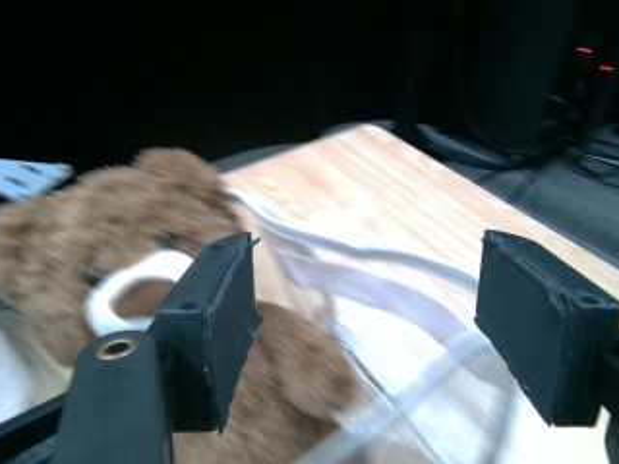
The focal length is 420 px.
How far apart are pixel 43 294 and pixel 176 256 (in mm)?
79

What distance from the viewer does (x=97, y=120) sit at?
121.6 cm

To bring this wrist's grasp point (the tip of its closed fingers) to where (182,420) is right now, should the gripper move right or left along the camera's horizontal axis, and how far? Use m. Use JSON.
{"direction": "left", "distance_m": 0.037}

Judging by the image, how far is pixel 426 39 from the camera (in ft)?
5.05

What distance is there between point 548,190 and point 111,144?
5.238 feet

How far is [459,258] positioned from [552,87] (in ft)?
4.53

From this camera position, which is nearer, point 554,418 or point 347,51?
point 554,418

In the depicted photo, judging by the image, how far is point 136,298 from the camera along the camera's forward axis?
227mm

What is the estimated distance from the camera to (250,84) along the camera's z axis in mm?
1428

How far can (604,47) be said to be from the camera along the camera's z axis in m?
1.53

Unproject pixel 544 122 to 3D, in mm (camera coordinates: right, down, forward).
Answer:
(961, -447, 1661)

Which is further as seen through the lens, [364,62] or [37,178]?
[364,62]

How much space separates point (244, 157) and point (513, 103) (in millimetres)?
1045

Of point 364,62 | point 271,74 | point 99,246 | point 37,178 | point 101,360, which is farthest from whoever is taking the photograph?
point 364,62

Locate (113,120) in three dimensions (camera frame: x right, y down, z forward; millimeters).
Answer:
(-565, -322, 1241)

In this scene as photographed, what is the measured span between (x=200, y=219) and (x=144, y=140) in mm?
1190

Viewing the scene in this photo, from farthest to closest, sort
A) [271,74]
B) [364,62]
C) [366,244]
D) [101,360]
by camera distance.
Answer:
1. [364,62]
2. [271,74]
3. [366,244]
4. [101,360]

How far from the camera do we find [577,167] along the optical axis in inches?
68.80

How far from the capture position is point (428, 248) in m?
0.51

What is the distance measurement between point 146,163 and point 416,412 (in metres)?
0.29

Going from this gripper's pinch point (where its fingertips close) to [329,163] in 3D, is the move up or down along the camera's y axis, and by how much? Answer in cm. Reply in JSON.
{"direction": "up", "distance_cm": 11.7}

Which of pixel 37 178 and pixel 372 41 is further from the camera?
pixel 372 41

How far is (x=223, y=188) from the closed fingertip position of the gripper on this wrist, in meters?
0.18

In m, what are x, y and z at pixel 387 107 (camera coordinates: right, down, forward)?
(0.346, -0.548, 1.830)

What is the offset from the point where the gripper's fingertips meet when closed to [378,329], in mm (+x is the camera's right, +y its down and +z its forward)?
(56, 94, 318)

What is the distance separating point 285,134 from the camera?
1613 mm

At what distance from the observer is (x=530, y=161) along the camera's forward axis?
1.72m
